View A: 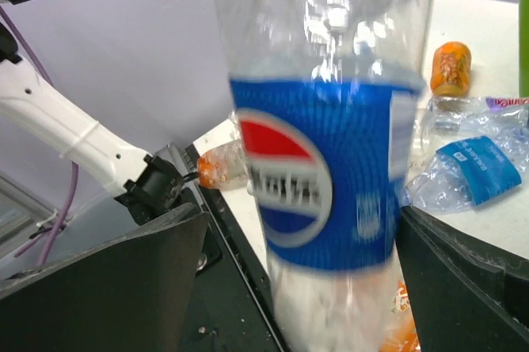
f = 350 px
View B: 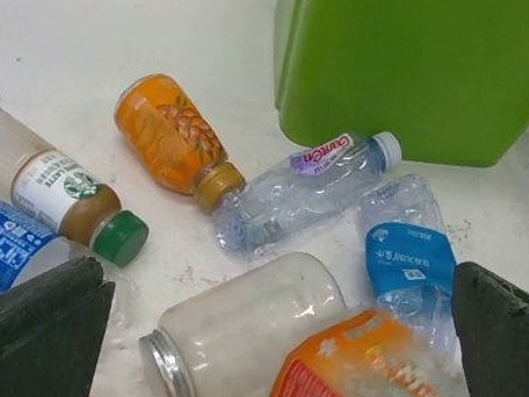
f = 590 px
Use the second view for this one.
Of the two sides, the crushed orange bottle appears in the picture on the left.
